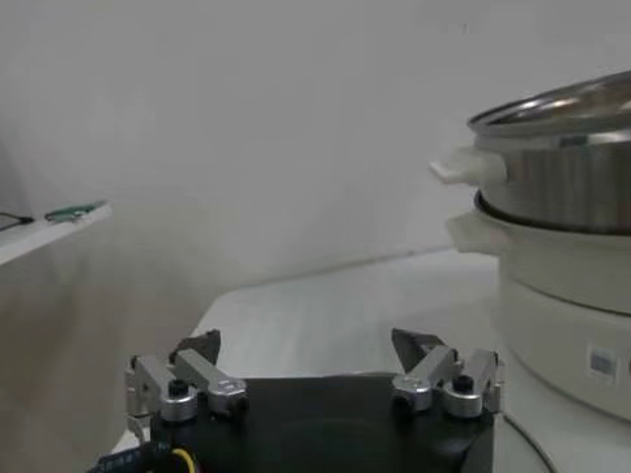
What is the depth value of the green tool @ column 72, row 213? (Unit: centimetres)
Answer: 59.5 centimeters.
